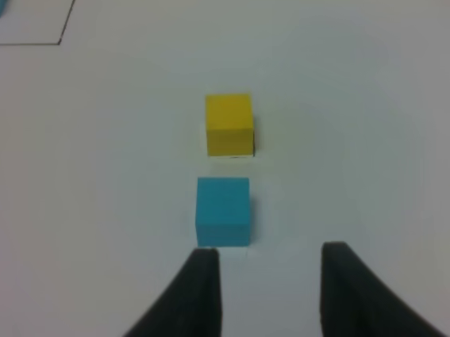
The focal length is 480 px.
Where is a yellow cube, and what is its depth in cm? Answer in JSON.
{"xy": [230, 123], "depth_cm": 40.8}
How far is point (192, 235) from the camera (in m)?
0.384
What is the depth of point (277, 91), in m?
0.483
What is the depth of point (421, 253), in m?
0.383
